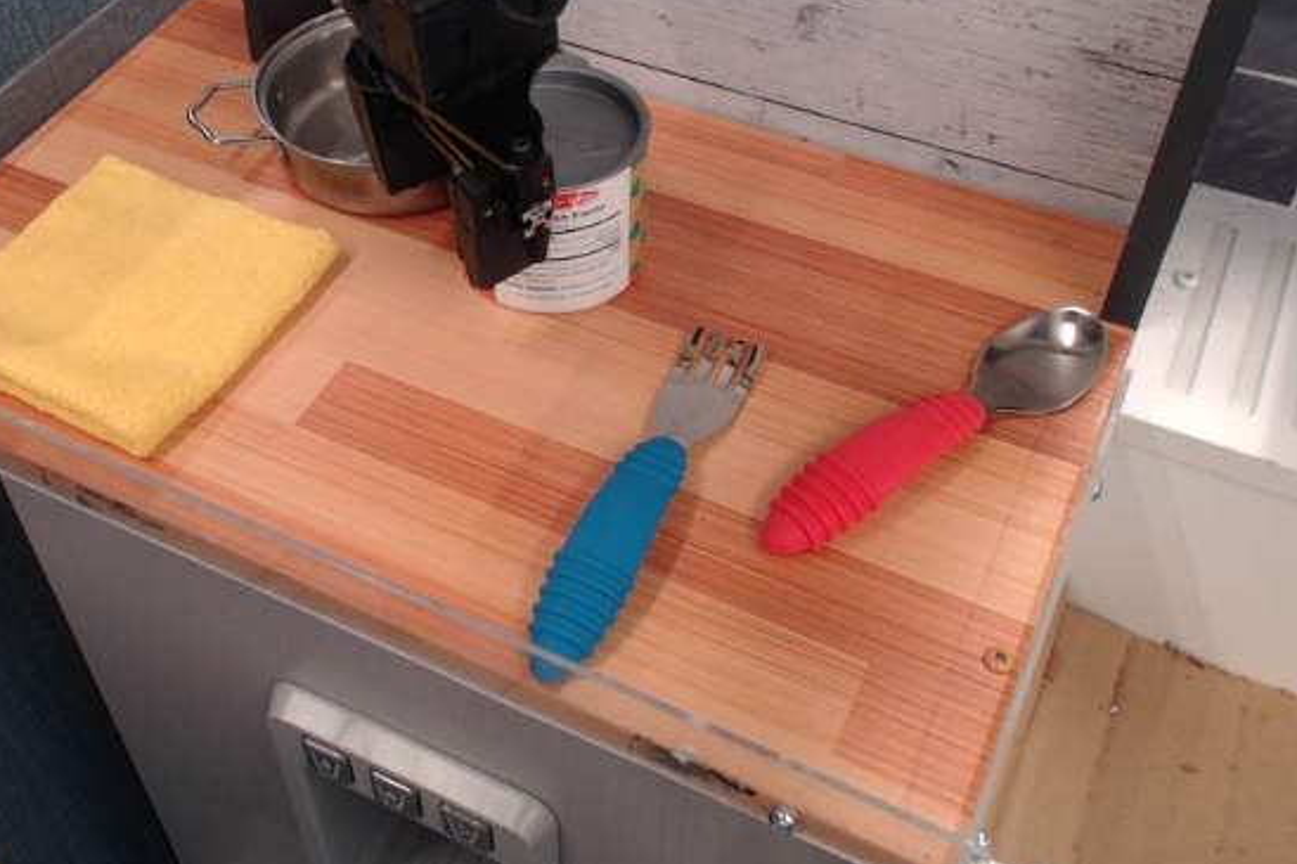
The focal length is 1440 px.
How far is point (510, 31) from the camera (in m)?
0.415
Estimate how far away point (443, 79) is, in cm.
41.1
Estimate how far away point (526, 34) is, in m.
0.419
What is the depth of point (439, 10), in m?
0.394
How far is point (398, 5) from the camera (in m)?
0.395
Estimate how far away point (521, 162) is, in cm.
39.6
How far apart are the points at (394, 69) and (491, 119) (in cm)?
3.9
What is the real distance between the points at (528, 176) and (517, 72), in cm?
3.5
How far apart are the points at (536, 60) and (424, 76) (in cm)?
3.5
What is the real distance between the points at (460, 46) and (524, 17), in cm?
2.2
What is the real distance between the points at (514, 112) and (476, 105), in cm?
1.2
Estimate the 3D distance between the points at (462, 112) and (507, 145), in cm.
2.0
